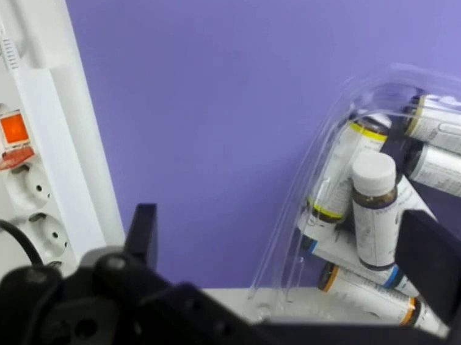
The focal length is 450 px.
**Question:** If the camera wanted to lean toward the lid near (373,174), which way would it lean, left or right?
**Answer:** right

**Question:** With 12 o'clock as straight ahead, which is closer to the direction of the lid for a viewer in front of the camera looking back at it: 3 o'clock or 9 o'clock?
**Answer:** 9 o'clock

